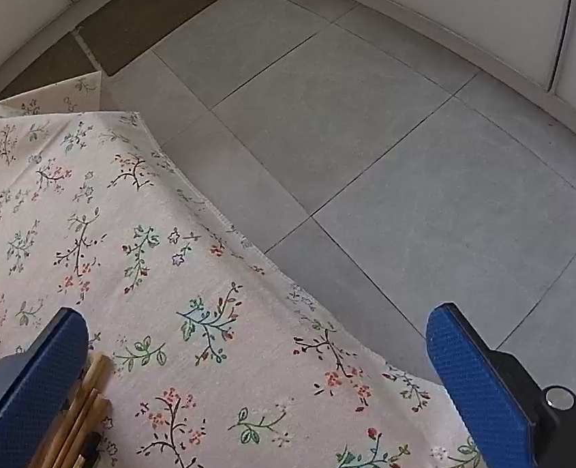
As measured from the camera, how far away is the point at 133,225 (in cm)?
31.3

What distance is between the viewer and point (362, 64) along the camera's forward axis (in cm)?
67.5

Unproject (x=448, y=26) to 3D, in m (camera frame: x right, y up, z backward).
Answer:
(0.246, 0.301, -0.538)

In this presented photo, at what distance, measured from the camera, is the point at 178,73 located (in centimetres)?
79.6

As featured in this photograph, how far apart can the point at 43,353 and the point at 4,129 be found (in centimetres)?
46.3

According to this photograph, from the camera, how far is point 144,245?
0.303 metres

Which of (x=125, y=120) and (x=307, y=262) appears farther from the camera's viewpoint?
(x=307, y=262)

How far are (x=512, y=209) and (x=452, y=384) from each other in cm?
48.5

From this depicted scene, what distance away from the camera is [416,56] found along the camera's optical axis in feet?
2.137

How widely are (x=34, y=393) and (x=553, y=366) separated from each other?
51.4 cm

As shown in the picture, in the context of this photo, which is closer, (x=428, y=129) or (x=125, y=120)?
(x=125, y=120)

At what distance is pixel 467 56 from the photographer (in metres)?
0.598

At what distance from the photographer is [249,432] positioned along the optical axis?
0.226 m

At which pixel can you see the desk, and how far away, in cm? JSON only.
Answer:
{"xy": [198, 290], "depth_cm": 27.5}

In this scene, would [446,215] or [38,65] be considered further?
[38,65]

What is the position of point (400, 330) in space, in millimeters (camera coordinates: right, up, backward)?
(135, -117, -484)

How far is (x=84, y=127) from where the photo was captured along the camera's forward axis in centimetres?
38.8

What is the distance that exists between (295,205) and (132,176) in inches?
11.58
